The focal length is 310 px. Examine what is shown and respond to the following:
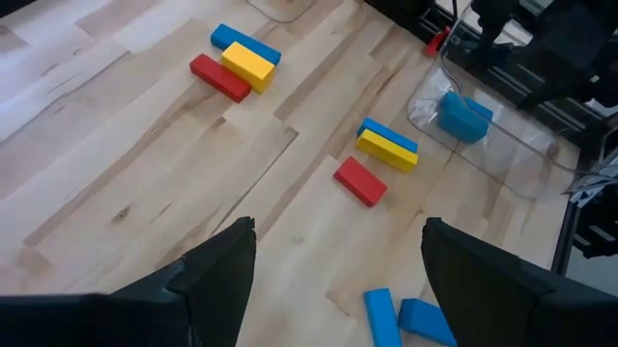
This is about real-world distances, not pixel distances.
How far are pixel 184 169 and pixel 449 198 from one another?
32.8 cm

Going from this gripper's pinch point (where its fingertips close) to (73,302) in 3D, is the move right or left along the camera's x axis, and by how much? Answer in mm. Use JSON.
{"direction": "left", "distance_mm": 37}

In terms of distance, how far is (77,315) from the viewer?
0.035 m

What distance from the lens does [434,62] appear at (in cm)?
49.9

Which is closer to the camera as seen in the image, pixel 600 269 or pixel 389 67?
pixel 389 67

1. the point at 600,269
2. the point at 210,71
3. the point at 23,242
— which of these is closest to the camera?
the point at 23,242

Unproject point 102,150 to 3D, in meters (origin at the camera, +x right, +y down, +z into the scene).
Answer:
(-0.225, -0.028, 0.334)

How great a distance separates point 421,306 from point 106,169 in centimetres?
35.8

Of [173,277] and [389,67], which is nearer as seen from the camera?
[173,277]

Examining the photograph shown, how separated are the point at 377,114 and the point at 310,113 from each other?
95 mm

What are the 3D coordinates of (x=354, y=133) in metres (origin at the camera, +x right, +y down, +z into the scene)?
(0.057, -0.057, 0.414)

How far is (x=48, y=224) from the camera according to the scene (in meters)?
0.297

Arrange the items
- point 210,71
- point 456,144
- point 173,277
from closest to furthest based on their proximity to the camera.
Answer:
point 173,277 → point 210,71 → point 456,144

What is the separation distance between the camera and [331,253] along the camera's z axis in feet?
1.135

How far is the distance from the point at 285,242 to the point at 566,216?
402 millimetres

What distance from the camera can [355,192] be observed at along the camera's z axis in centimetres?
37.3

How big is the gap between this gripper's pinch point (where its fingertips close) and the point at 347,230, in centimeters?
25.6

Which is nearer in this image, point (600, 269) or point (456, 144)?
point (456, 144)

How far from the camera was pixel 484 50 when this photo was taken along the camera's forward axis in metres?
0.378

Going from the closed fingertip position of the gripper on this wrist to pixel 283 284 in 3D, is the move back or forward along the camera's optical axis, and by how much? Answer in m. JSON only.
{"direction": "forward", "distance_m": 0.213}

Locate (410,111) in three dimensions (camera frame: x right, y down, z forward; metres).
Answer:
(0.143, -0.094, 0.450)

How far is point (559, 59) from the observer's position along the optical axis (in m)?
0.282

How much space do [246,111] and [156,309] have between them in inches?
14.25

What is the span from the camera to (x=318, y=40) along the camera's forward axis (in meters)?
0.462

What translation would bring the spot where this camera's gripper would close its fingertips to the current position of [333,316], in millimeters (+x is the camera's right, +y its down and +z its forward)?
(12, 126, 212)

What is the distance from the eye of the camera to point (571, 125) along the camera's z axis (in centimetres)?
49.0

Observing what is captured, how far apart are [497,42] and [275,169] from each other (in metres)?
0.430
